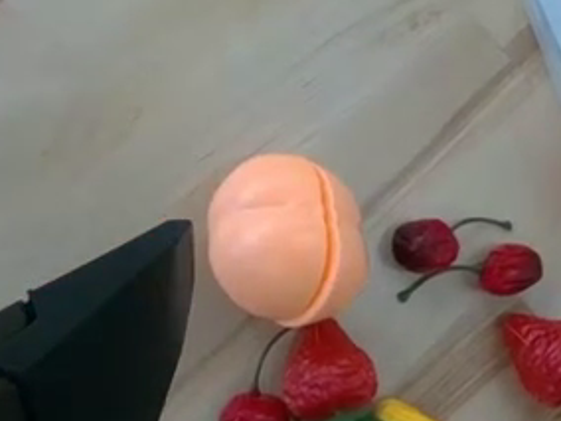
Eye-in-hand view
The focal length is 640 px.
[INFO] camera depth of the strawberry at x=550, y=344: 230 millimeters.
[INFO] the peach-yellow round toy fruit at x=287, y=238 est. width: 48 millimeters.
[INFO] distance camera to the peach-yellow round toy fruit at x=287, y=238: 191 millimeters.
